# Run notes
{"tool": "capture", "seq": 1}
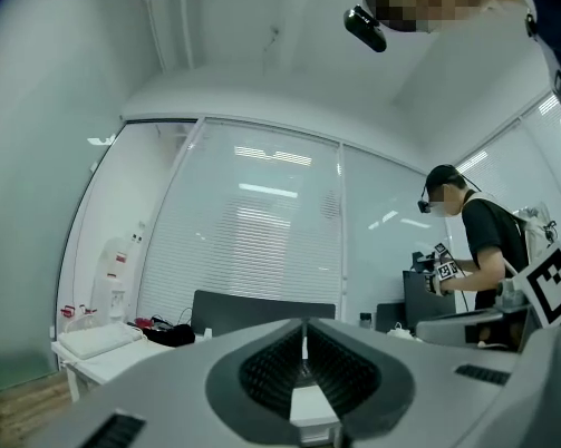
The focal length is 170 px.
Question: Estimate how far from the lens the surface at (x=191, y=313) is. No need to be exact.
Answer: About 77 cm from the camera.

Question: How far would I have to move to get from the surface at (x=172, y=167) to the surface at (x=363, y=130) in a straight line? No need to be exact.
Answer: Looks like 174 cm.

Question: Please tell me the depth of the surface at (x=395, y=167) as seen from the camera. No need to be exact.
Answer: 140 cm or so.

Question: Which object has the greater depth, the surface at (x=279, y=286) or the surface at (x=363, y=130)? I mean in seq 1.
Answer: The surface at (x=363, y=130) is farther.

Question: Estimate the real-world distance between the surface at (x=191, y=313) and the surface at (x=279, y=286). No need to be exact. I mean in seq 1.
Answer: It comes to 50 cm.

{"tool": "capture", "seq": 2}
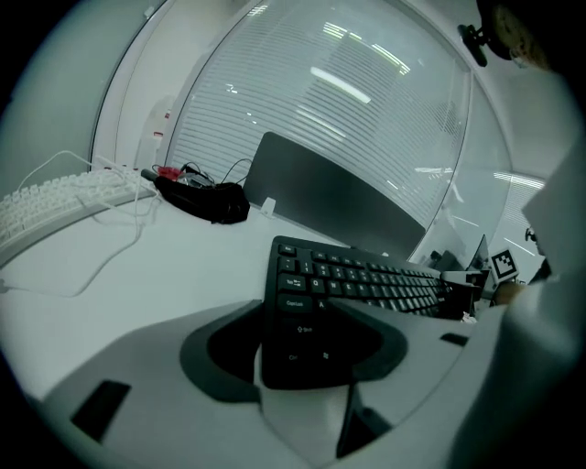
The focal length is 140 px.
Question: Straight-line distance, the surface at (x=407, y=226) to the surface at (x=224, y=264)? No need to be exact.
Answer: They're about 67 cm apart.

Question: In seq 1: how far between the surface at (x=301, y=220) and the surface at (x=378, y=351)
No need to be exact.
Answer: Just about 104 cm.

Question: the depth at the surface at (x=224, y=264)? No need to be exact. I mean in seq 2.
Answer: Depth: 18 cm.

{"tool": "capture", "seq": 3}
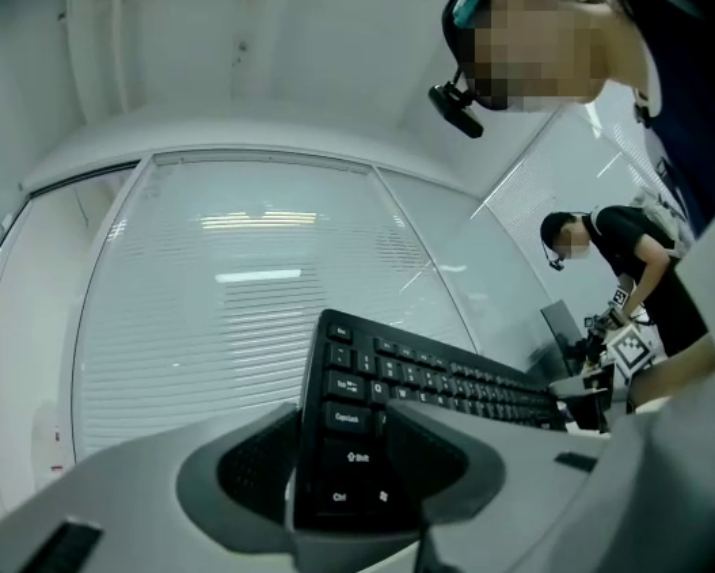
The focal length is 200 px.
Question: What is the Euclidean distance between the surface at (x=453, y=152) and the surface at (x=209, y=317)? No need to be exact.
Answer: 245 cm

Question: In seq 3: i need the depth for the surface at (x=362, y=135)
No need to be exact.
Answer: Roughly 149 cm.

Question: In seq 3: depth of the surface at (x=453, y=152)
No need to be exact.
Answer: Maybe 185 cm.

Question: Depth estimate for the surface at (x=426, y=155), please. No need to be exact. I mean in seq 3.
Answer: Around 180 cm.

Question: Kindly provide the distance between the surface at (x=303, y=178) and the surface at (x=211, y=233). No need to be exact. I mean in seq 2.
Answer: 32 cm or so.

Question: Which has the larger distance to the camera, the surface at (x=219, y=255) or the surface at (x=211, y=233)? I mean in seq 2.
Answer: The surface at (x=211, y=233) lies farther out.

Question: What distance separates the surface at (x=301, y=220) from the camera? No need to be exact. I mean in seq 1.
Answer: 109 cm, roughly.

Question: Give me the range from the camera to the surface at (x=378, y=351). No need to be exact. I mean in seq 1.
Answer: 6 cm, roughly.

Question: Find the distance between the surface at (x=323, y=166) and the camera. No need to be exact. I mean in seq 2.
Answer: The depth is 41 cm.

